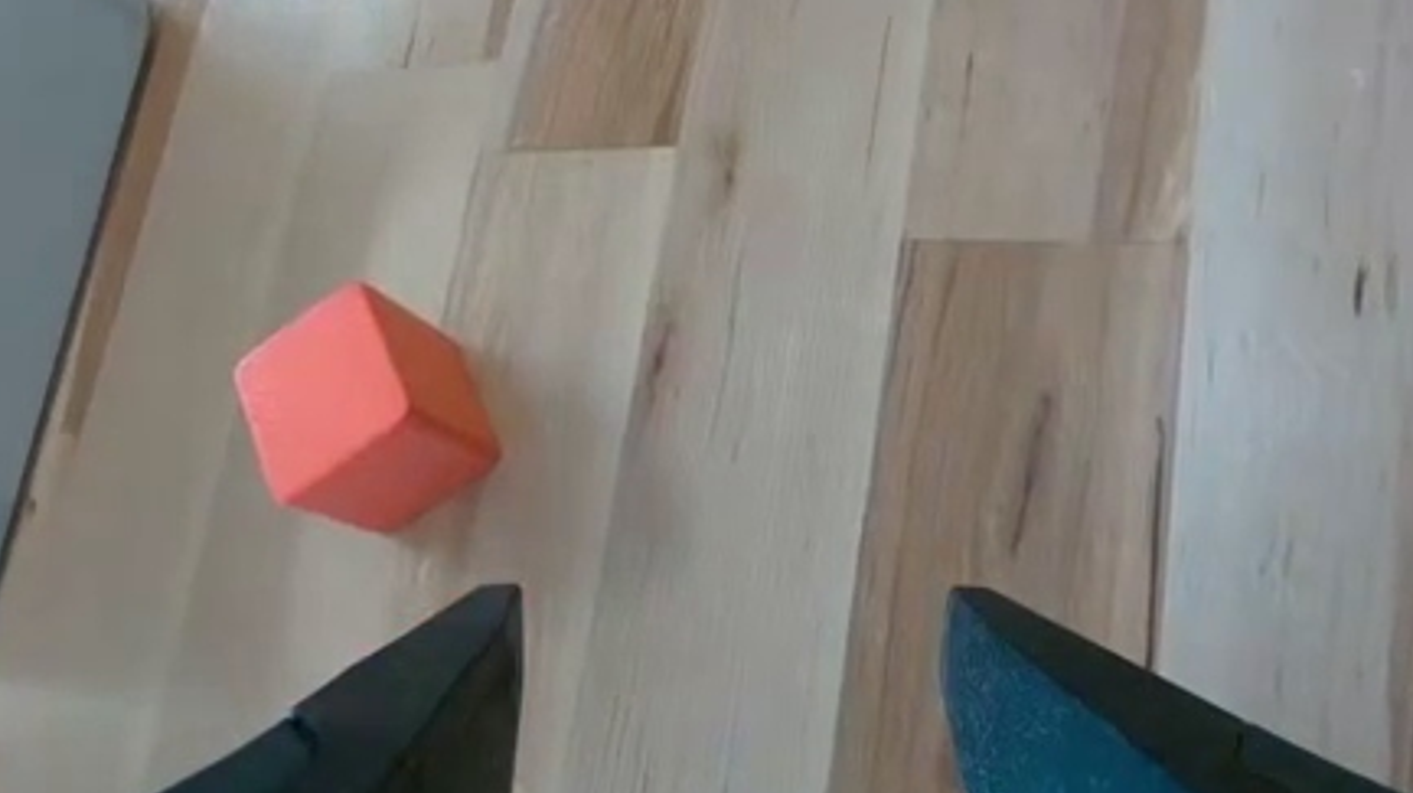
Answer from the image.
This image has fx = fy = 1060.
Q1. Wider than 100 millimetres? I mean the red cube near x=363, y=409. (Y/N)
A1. N

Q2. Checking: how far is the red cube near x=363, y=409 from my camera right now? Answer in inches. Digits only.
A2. 6.9

